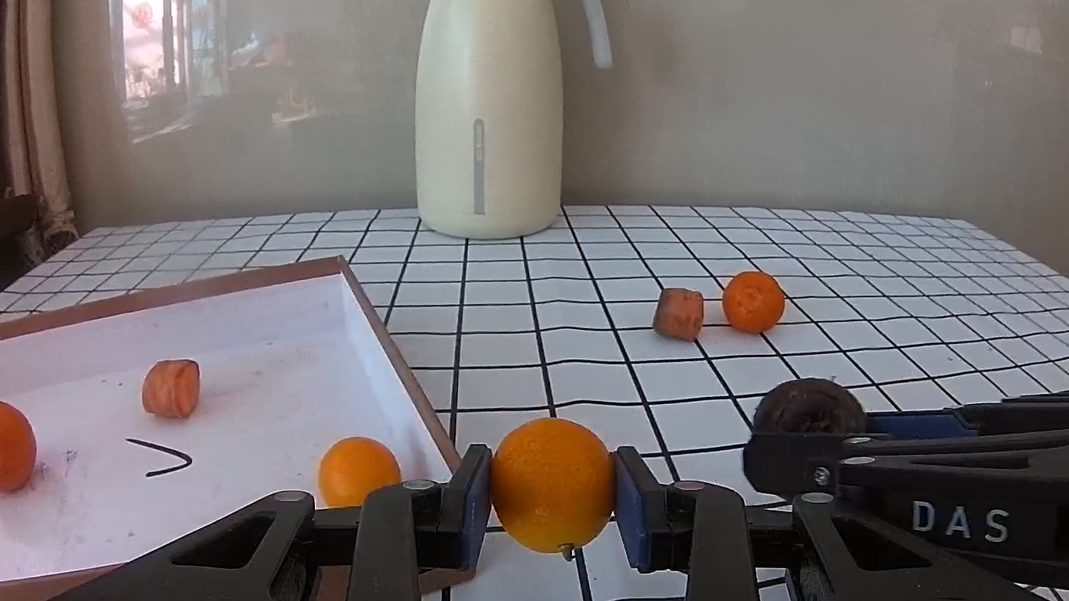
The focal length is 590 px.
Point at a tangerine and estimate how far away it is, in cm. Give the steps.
Position in the image: (551, 480)
Endpoints: (552, 417), (552, 552)
Apparent size = 552 - 417 = 135 px
Real size ≈ 3.3 cm
Depth = focal length × real size / apparent size = 590 × 3.3 / 135 = 14.4 cm
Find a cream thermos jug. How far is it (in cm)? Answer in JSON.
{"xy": [490, 56], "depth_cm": 43.6}
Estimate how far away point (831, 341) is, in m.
0.349
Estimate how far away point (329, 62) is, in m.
0.543
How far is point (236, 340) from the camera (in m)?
0.307
